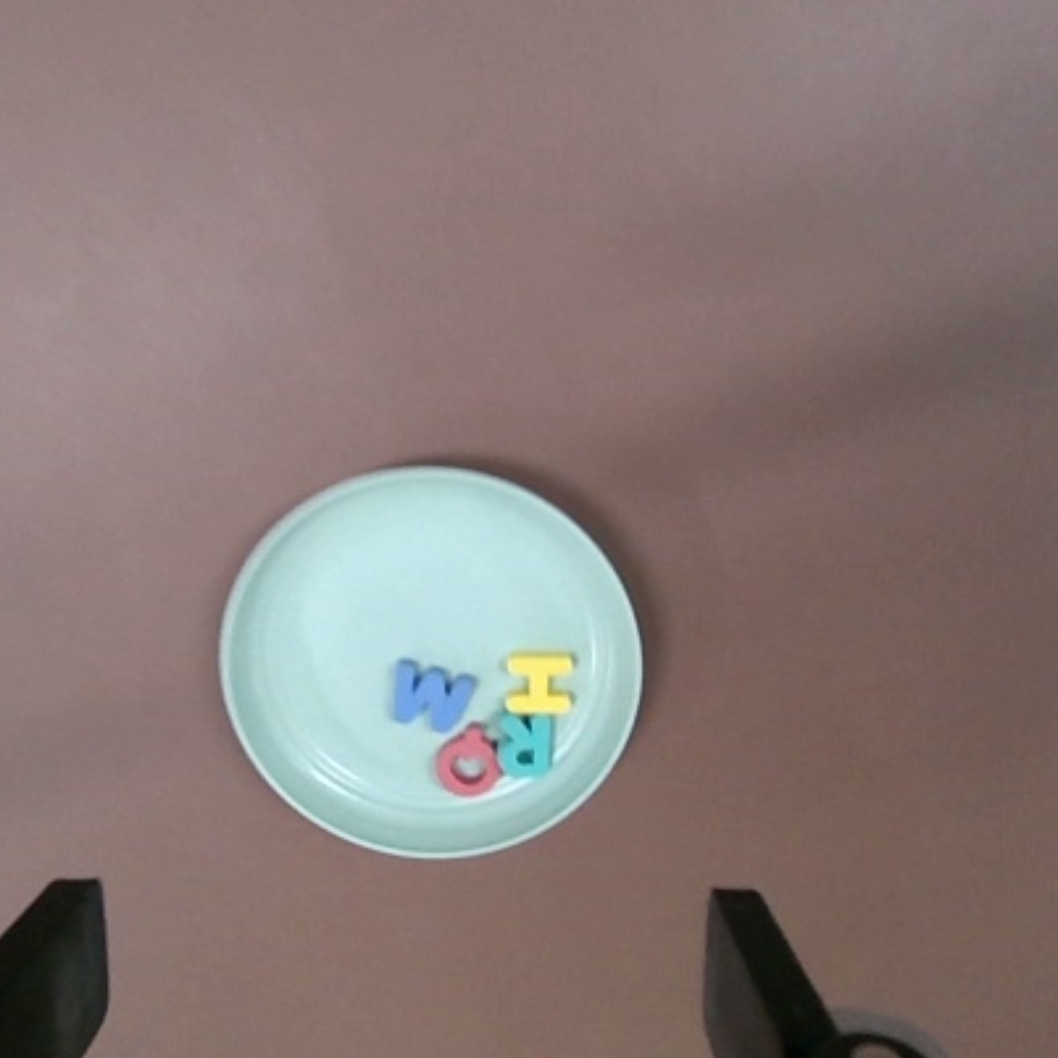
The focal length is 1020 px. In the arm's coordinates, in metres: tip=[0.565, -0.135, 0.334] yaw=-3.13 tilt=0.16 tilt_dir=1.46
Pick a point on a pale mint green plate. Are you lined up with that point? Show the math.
Pale mint green plate: pixel (451, 569)
Where the gripper would land: (465, 515)
Offset right in the picture ≈ -0.008 m
Offset up in the picture ≈ -0.028 m
Picture right, in the arm's axes = (cos(yaw), sin(yaw)) = (cos(-3.13), sin(-3.13)) = (-1.000, -0.012)
Picture up, in the arm's axes = (-sin(yaw), cos(yaw)) = (0.012, -1.000)
Move = offset right × picture right + offset up × picture up = -0.008 × (-1.000, -0.012) + (-0.028) × (0.012, -1.000) = (0.008, 0.028) m
New position = tip + move = (0.565, -0.135) + (0.008, 0.028) = (0.573, -0.107) m
Length of the move = √(0.008² + 0.028²) = 0.029 m
Lined up (within 0.02 m)? 0.029 ≥ 0.02, so no
